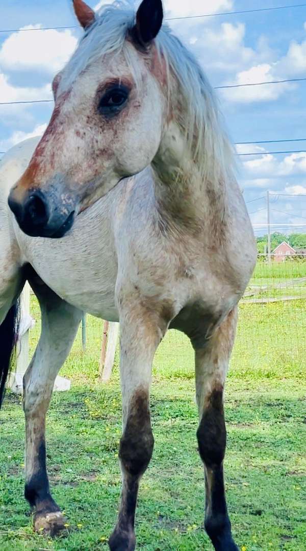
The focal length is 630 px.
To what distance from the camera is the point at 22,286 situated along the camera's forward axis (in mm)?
4023

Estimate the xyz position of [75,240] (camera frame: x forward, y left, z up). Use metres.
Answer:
(3.41, 0.42, 0.19)

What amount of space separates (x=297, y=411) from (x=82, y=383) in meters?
2.84

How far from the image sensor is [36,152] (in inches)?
86.7

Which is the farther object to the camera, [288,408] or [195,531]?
[288,408]

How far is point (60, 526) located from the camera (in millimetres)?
3484

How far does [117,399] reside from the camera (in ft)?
22.3

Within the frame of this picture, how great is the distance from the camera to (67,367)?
8500 millimetres

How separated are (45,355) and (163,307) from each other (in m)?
1.49

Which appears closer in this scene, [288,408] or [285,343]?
[288,408]

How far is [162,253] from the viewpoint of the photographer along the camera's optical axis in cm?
271

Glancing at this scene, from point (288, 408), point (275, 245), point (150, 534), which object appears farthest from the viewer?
point (275, 245)

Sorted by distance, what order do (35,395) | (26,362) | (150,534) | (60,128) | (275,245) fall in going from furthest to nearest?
1. (275,245)
2. (26,362)
3. (35,395)
4. (150,534)
5. (60,128)

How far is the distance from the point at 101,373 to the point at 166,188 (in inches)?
214

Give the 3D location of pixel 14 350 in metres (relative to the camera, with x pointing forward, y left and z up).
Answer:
(4.39, 0.97, -0.52)

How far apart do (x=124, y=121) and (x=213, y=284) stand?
867mm

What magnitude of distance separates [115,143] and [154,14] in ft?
1.64

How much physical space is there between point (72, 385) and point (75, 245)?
4.51 metres

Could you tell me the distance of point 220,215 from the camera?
9.21 feet

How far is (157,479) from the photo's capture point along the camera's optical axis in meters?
4.21

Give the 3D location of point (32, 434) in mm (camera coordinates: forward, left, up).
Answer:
(3885, 742, -983)

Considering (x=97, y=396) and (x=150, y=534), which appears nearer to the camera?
(x=150, y=534)

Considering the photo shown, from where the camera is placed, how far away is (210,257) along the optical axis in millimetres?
2783
